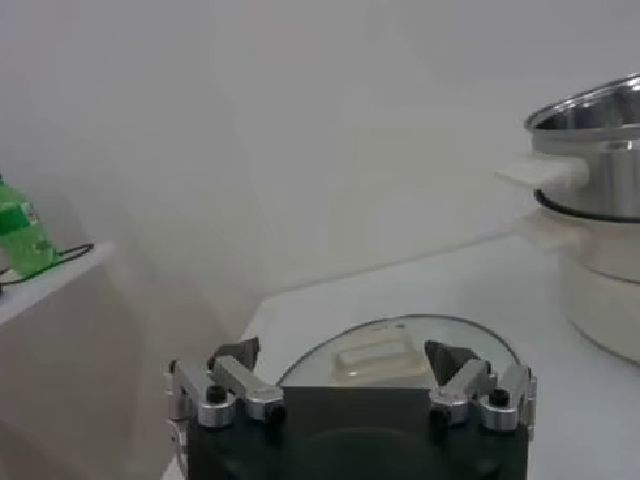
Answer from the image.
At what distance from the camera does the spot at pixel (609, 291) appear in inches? Maybe 14.5 in.
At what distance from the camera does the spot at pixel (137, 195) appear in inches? 31.5 in or so.
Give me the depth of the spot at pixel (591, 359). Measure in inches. Around 16.0 in.
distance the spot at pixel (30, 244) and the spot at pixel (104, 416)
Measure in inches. Straight line: 22.2 in.
